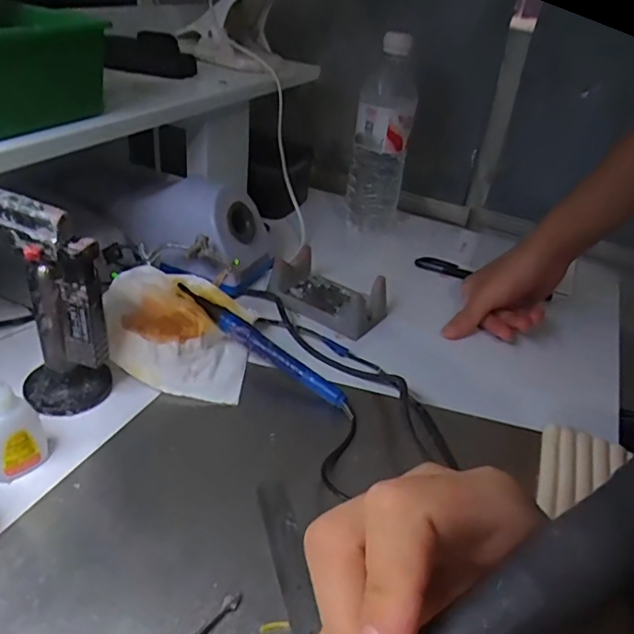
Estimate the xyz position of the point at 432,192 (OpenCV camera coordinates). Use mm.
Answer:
(228, -246, 1085)

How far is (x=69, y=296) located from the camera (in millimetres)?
360

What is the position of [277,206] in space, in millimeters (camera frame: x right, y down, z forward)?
(-51, -144, 721)

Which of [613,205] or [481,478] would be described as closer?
[481,478]

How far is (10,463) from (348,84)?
719 millimetres

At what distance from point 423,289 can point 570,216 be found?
17.8 centimetres

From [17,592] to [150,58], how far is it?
53.1cm

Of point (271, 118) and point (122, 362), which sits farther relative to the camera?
point (271, 118)

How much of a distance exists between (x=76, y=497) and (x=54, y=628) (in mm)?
82

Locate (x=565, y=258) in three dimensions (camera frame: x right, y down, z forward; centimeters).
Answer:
(23.6, -5.6, 52.5)

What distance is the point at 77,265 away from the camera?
34.7 centimetres

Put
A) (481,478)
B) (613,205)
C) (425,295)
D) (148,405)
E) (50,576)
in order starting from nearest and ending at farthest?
(481,478)
(50,576)
(148,405)
(613,205)
(425,295)

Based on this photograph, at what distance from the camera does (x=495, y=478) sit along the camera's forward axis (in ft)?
0.545

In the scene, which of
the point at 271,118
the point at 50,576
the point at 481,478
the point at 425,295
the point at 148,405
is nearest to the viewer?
the point at 481,478

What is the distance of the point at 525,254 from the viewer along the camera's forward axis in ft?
1.694

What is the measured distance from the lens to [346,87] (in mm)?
858

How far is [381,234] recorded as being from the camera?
0.759 meters

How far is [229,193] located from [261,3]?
0.316 m

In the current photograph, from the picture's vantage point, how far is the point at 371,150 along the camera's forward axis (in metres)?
0.695

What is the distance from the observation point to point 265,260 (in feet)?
2.001

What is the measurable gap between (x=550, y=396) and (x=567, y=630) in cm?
36.5

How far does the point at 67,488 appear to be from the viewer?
0.343 meters

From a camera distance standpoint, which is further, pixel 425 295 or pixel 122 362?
pixel 425 295
